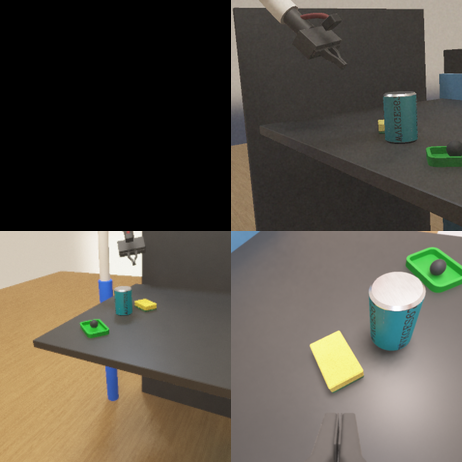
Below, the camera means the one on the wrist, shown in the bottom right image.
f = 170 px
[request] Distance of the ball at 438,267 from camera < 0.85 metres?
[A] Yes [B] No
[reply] A
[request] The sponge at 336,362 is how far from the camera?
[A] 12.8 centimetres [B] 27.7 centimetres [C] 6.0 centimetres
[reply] B
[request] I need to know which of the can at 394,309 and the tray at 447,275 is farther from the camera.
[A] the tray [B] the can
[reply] A
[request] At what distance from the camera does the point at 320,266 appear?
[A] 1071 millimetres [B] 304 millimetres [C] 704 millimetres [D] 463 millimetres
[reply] D
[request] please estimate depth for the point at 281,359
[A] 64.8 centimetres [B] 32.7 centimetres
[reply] B
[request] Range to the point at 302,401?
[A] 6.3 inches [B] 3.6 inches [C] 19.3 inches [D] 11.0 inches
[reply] D
